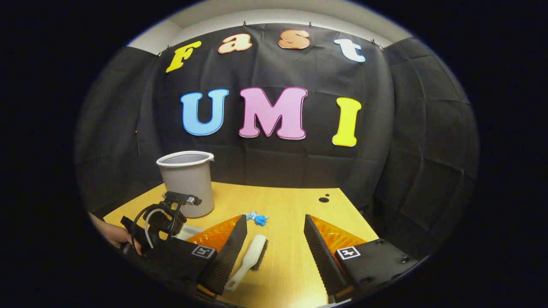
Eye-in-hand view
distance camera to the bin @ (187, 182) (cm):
35
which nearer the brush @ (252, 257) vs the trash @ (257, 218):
brush
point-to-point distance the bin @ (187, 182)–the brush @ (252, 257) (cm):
30
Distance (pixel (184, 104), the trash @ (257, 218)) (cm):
80
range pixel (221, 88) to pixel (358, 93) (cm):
75
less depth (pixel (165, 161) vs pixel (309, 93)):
pixel (165, 161)
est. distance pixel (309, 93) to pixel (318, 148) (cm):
32
